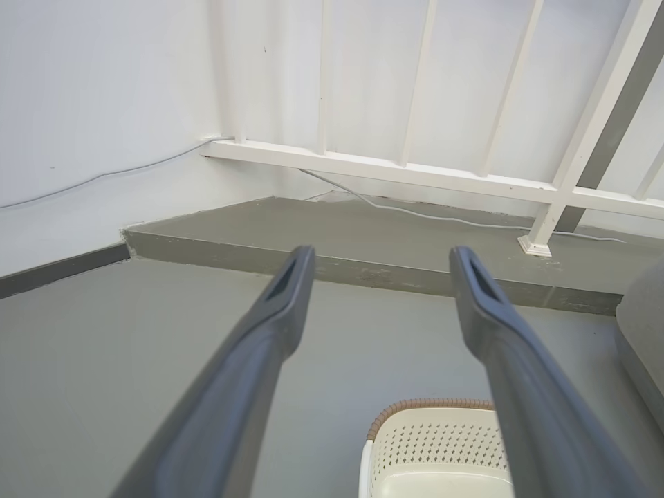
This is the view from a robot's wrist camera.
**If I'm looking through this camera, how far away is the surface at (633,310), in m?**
about 0.567 meters

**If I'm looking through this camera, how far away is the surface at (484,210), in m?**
about 1.059 meters

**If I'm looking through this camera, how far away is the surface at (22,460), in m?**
about 0.499 meters

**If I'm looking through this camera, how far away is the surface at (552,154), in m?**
about 0.930 meters

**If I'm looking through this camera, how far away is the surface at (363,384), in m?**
about 0.613 meters

